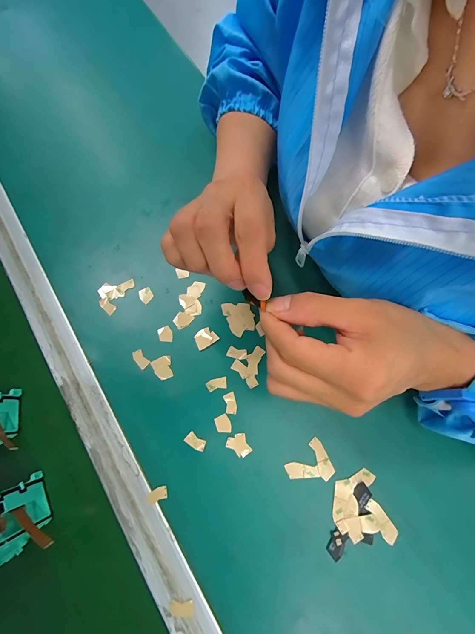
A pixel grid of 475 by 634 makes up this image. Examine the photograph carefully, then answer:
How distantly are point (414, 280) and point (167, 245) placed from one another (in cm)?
15.3

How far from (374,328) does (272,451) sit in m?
0.175

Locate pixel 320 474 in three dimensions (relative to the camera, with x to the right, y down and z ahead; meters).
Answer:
(0.078, 0.147, 0.284)

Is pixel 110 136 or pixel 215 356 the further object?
pixel 110 136

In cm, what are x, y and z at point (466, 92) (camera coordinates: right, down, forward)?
(11.3, -11.1, 15.1)

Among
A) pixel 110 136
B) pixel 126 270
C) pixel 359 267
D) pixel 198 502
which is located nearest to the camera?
pixel 359 267

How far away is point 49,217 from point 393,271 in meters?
0.395

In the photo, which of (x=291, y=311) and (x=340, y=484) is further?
(x=340, y=484)

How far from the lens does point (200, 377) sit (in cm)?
31.1

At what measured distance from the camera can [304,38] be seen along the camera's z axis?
0.199m

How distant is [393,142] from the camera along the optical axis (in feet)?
0.560

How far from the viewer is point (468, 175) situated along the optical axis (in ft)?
0.460

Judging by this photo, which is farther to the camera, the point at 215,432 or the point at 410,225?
the point at 215,432

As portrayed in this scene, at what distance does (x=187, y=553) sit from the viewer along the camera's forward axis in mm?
271

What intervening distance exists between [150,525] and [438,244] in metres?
0.315

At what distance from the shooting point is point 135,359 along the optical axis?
0.316 metres

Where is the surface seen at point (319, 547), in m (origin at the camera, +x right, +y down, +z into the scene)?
(0.073, 0.204, 0.270)

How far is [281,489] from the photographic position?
0.932 ft

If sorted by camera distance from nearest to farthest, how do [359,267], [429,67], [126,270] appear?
[429,67] < [359,267] < [126,270]

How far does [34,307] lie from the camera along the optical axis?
0.334 metres

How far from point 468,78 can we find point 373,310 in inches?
4.76

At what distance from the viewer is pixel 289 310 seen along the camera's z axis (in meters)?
0.185

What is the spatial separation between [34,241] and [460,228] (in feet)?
1.340
